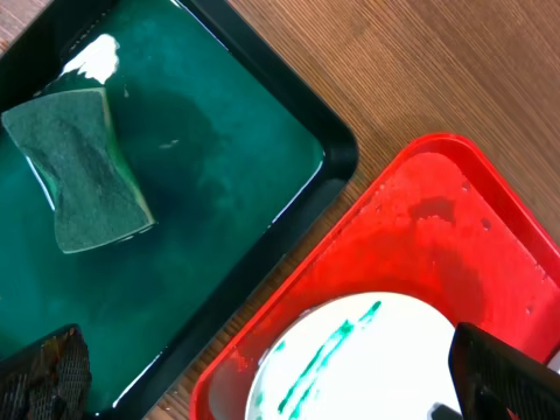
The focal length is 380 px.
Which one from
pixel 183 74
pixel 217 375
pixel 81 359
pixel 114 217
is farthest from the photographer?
pixel 217 375

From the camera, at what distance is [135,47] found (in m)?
0.235

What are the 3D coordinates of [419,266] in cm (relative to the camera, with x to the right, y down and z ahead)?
(11.2, 4.6, 30.7)

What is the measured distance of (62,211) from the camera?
21.3 centimetres

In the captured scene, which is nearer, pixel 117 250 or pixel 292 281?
pixel 117 250

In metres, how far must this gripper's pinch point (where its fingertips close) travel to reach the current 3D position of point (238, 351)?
0.198

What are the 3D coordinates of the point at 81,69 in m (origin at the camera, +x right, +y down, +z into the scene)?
(-0.123, -0.087, 0.229)

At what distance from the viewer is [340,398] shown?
0.303 metres

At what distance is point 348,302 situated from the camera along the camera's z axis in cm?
29.2

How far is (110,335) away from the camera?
0.831 feet

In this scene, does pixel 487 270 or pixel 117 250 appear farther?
pixel 487 270

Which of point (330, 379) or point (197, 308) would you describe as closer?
point (197, 308)

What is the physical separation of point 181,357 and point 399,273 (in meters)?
0.176

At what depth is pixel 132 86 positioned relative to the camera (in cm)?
23.7

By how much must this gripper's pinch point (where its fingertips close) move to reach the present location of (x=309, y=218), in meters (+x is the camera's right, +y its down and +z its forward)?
(0.022, -0.028, 0.150)

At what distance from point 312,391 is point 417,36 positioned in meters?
0.283

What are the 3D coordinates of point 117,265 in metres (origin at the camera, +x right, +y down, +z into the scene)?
(-0.109, 0.037, 0.249)

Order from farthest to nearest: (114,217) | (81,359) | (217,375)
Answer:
(217,375) → (114,217) → (81,359)

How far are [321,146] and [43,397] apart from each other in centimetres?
22.6

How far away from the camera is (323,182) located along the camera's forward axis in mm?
264

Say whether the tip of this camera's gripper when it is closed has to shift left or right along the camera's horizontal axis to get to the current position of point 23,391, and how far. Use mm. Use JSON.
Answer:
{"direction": "left", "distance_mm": 46}

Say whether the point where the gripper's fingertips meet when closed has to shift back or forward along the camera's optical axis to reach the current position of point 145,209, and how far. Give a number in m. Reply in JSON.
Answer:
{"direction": "forward", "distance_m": 0.133}

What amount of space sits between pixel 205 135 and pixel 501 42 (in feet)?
0.805

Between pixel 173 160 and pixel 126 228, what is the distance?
0.182ft

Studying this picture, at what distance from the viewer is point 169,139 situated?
247 millimetres

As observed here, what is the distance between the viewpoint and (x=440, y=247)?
1.016 feet

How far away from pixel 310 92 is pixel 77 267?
18.6cm
